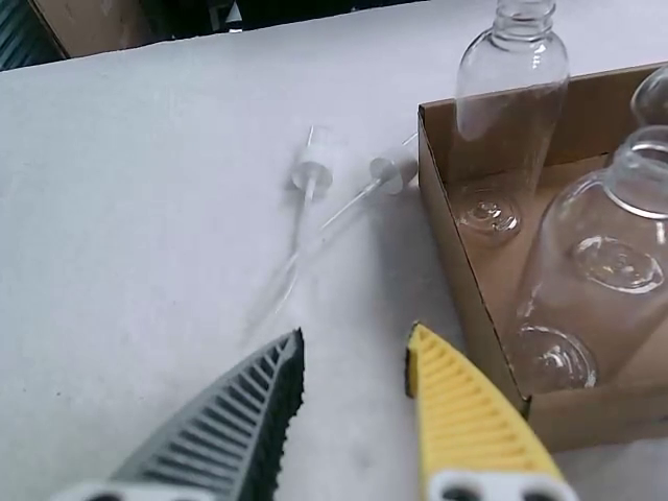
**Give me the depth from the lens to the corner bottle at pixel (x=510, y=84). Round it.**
0.17 m

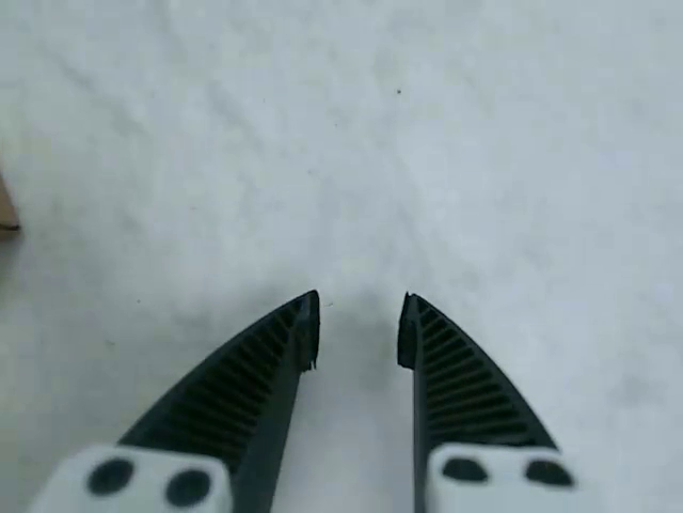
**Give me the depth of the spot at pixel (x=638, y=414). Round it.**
0.14 m

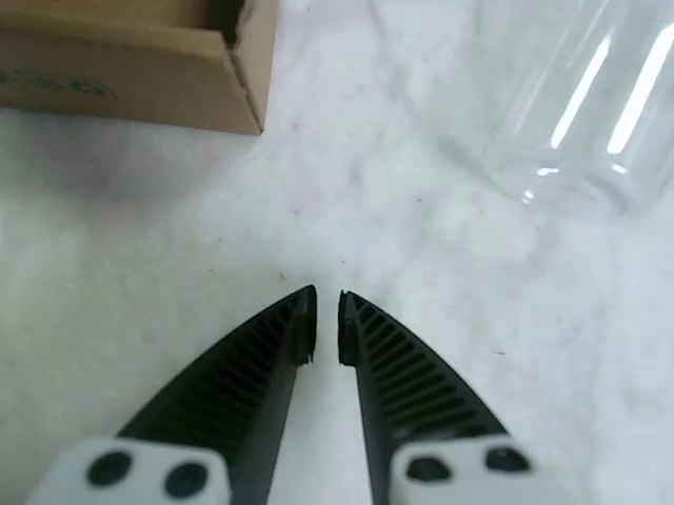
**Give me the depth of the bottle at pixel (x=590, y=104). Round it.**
0.15 m

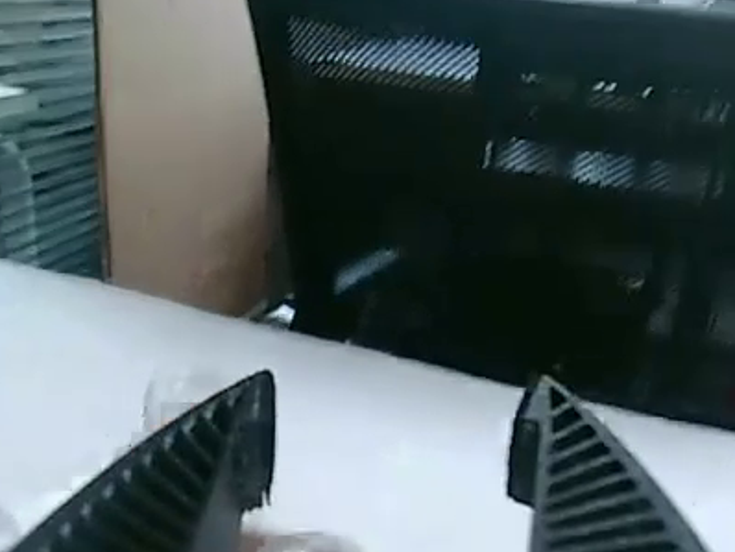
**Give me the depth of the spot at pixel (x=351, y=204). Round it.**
0.59 m

